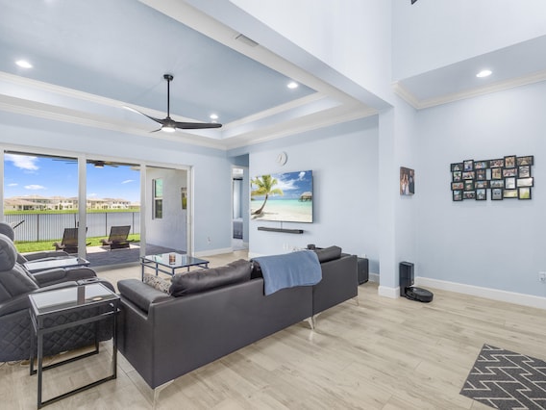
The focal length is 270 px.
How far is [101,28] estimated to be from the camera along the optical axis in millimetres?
2977

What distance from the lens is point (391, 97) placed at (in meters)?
3.91

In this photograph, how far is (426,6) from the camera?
358cm

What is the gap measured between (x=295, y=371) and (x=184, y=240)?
5.55 metres

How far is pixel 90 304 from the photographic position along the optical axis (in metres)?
1.89

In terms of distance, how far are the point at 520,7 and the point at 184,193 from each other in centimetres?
678

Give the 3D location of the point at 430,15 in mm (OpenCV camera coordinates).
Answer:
(2030, -2441, 3535)

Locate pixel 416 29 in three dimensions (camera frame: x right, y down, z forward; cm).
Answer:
(191, -233, 364)

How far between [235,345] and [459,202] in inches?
153

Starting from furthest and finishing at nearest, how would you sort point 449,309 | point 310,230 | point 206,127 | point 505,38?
point 310,230 > point 206,127 > point 449,309 > point 505,38

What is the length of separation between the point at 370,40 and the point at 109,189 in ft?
18.5

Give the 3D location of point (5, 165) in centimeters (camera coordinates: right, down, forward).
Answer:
(-456, -68, 470)

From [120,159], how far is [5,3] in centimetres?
338

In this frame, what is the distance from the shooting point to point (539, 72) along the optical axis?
3.50 m

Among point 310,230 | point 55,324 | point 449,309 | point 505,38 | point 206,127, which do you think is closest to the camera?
point 55,324

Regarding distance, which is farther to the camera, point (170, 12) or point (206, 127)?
point (206, 127)

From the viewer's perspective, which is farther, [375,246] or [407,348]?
[375,246]

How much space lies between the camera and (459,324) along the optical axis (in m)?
3.07

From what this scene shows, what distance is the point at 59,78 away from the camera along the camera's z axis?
4.20 m

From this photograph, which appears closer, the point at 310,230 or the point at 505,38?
the point at 505,38

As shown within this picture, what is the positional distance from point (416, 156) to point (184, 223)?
556 cm

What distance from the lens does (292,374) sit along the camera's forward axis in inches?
85.2

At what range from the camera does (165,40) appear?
318 cm
